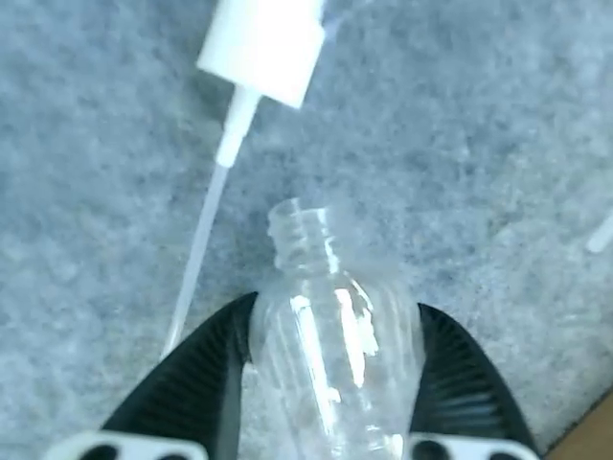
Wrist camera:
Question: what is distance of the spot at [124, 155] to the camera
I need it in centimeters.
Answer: Its depth is about 10.5 cm.

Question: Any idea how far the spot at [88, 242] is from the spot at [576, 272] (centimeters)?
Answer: The distance is about 13.7 cm.

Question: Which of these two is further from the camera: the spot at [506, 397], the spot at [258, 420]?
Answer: I'd go with the spot at [258, 420].

